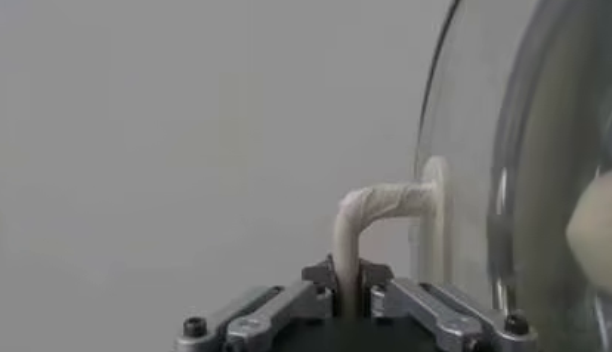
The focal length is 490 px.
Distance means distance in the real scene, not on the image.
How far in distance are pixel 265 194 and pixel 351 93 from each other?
142mm

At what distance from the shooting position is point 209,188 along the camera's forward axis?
514mm

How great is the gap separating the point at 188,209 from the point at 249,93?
137 millimetres

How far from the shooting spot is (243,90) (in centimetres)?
52.1

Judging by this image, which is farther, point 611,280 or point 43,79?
point 43,79

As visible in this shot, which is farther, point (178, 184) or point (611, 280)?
point (178, 184)

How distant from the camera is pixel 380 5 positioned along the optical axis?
53.2 cm

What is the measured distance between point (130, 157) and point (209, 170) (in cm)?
8.2

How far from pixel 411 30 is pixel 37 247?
17.98 inches

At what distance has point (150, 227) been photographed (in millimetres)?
509

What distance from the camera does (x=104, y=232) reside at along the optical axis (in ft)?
1.658

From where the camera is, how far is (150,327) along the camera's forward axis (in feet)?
1.653

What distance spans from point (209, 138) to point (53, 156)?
161 millimetres

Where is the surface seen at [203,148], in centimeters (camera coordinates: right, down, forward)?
(-10.8, -2.9, 51.6)

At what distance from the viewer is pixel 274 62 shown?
1.721 feet

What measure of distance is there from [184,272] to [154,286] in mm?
33

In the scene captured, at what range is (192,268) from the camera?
50.9 centimetres

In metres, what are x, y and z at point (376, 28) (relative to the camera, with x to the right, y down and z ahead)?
(0.078, -0.163, 0.531)

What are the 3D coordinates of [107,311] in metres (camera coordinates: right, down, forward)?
(-0.202, 0.137, 0.502)

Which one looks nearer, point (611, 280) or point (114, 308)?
point (611, 280)

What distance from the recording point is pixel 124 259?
0.506 m
